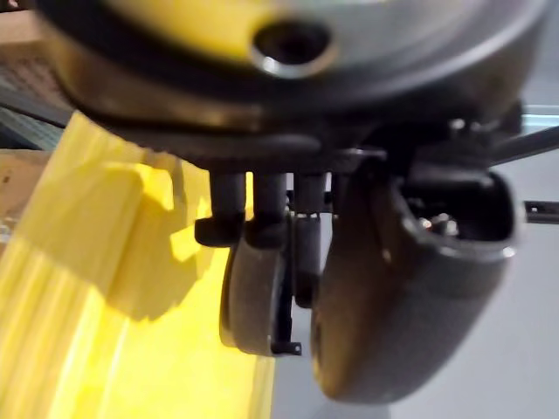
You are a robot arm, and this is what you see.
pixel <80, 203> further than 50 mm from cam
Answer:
Yes
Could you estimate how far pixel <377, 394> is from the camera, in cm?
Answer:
Approx. 6.9 cm
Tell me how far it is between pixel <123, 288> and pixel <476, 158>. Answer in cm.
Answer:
Approx. 12.9 cm
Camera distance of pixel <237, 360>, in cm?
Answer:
Approx. 23.9 cm
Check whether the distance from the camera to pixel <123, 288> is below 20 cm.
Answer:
Yes
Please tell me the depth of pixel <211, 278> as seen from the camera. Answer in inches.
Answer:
Approx. 7.2 in
